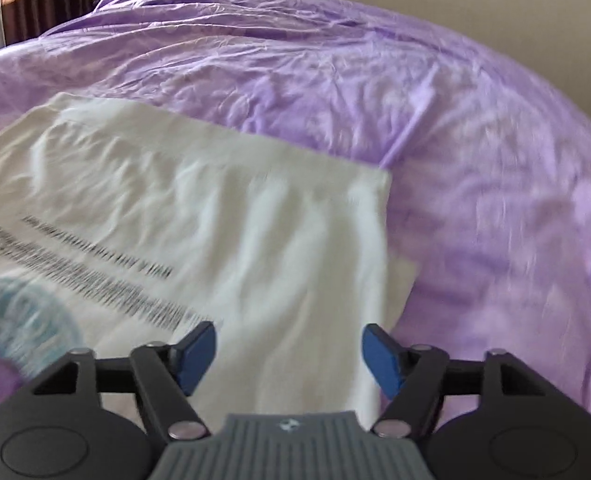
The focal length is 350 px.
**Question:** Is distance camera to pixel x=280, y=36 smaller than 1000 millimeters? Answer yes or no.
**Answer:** Yes.

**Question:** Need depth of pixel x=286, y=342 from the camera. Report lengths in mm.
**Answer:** 218 millimeters.

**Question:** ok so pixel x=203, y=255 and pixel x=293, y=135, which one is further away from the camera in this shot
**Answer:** Pixel x=293, y=135.

